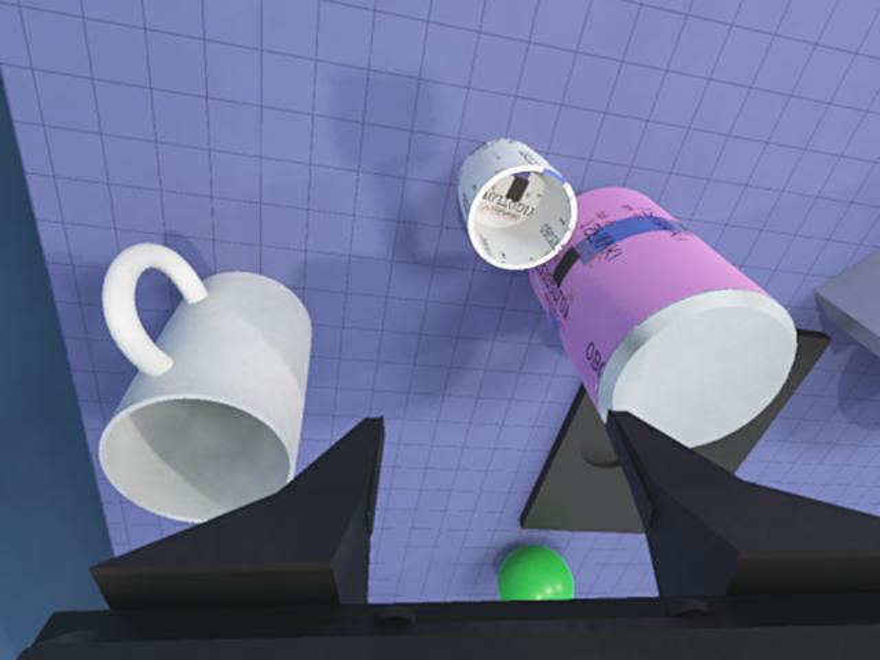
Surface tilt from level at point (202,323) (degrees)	89°
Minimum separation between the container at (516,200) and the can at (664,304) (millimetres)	7 millimetres
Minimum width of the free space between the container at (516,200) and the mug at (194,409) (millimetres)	95 millimetres
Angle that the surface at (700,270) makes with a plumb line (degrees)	0°
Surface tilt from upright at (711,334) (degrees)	90°
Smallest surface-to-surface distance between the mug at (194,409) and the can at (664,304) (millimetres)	117 millimetres
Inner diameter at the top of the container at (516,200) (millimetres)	41 millimetres
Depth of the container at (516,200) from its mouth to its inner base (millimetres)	38 millimetres
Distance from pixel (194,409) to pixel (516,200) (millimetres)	189 millimetres
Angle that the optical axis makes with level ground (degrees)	56°
